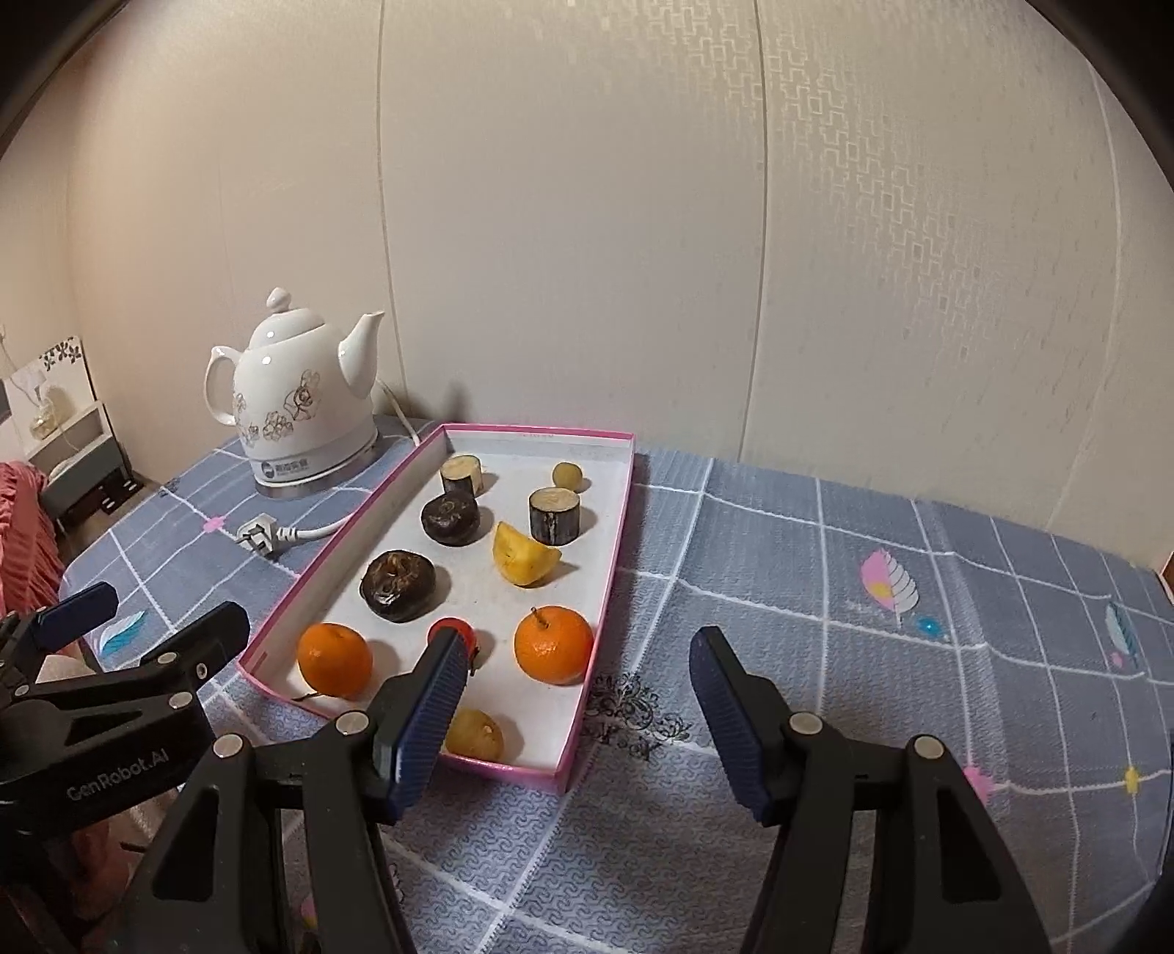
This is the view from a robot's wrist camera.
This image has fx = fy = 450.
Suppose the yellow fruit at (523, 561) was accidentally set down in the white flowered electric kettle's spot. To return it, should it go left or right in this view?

Right

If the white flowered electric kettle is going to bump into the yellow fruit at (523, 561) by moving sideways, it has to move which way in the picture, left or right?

Right

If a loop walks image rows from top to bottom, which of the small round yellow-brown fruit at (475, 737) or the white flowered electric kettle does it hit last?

The small round yellow-brown fruit

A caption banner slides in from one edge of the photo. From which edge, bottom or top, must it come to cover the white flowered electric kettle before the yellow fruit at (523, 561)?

Top

